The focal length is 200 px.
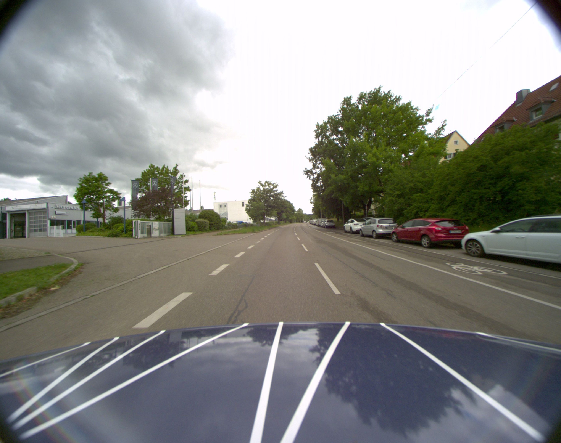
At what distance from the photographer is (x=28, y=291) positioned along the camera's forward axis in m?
4.52

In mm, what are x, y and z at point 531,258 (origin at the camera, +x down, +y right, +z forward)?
(985, 7051, 5563)

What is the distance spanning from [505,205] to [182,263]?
55.2 feet

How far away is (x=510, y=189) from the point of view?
9739 mm

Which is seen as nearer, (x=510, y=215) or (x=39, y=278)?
(x=39, y=278)

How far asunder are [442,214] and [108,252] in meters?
20.9

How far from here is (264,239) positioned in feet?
59.2

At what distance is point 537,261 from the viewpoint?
5.43m

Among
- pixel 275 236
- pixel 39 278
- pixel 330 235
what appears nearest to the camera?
pixel 39 278

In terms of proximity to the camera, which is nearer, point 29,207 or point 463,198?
point 463,198

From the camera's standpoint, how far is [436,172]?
581 inches

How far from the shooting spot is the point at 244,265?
25.5 ft

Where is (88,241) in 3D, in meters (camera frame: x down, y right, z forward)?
(1.53, -16.56, 16.87)

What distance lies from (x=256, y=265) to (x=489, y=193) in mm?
12047

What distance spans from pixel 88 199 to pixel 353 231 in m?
30.5

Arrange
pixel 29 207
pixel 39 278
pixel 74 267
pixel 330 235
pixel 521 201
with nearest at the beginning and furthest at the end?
pixel 39 278 < pixel 74 267 < pixel 521 201 < pixel 330 235 < pixel 29 207

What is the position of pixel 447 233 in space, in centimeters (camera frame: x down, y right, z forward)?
(43, 751, 894)

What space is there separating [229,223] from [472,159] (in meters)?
35.6

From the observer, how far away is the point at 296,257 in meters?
8.92

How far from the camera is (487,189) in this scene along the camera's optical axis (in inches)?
411

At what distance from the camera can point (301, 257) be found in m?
8.85

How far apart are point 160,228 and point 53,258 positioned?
1186cm
